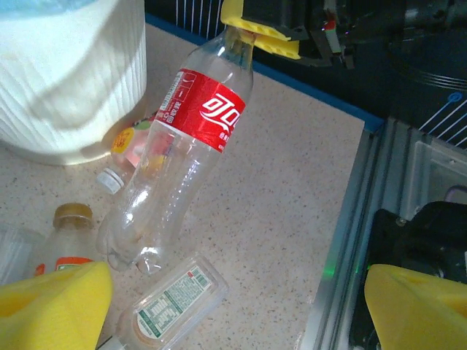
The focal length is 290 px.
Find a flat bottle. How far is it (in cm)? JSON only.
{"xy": [175, 295], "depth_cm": 27.9}
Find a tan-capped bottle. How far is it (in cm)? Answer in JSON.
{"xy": [66, 237], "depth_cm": 30.1}
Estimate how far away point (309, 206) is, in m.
0.422
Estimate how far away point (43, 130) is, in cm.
32.0
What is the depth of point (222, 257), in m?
0.365
